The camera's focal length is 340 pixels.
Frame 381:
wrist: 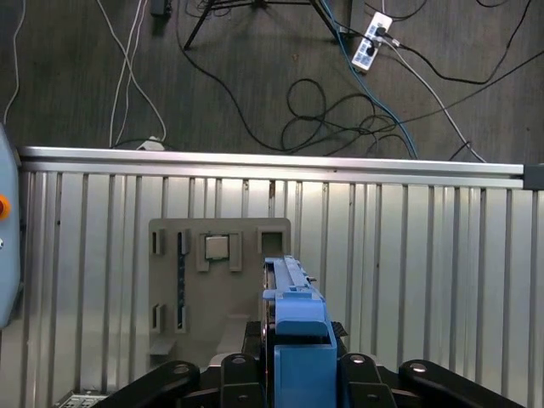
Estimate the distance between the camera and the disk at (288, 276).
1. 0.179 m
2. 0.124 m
1. 0.179 m
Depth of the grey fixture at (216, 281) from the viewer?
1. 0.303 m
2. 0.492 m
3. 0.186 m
2. 0.492 m
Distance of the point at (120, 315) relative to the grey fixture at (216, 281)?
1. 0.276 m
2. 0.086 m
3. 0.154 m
3. 0.154 m
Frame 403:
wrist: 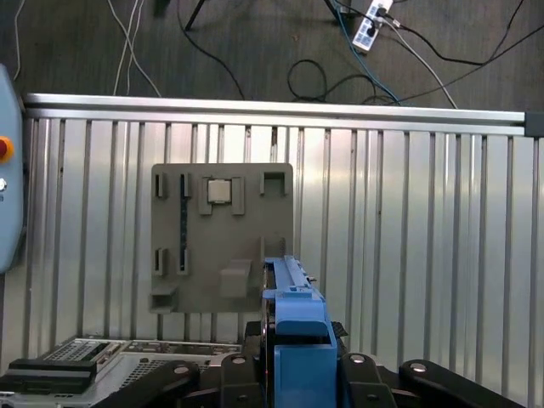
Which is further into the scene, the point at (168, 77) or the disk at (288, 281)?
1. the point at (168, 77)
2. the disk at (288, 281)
1. the point at (168, 77)
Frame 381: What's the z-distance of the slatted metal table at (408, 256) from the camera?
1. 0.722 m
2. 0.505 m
2. 0.505 m
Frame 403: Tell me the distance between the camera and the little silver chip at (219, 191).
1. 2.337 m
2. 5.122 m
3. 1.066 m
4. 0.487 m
4. 0.487 m
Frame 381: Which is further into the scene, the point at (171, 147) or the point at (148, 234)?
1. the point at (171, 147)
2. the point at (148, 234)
1. the point at (171, 147)
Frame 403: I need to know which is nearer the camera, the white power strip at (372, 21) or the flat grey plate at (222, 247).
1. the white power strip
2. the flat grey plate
2. the flat grey plate
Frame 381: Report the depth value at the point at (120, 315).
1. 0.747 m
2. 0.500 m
2. 0.500 m
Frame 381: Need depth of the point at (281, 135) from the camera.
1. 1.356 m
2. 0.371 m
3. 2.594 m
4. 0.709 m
1. 1.356 m
